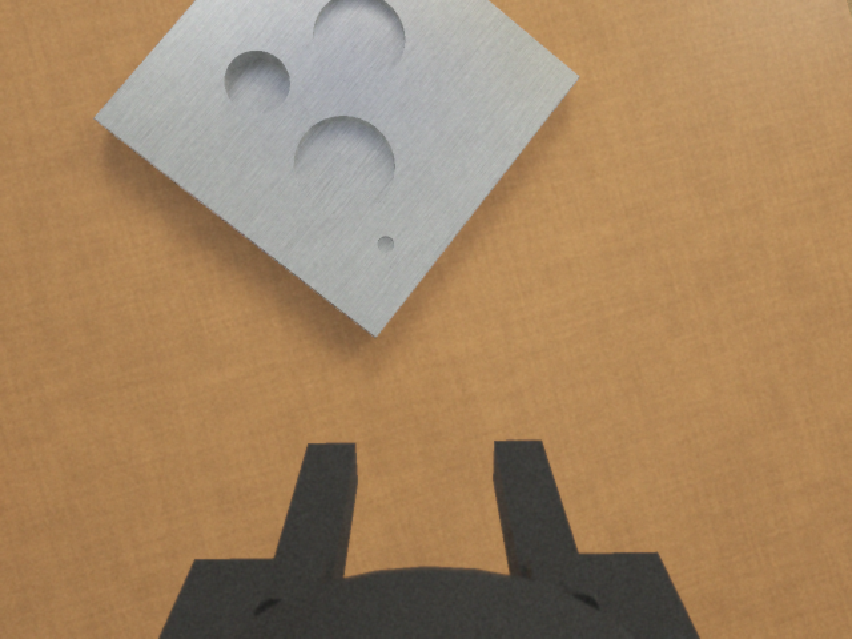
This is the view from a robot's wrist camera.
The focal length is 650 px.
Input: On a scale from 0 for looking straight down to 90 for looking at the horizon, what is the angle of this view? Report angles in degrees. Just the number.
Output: 6
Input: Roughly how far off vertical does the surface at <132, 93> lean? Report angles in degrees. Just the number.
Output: 90
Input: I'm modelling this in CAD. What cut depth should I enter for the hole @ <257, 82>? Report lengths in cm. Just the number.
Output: 1
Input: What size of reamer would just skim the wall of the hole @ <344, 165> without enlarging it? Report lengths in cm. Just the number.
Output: 4
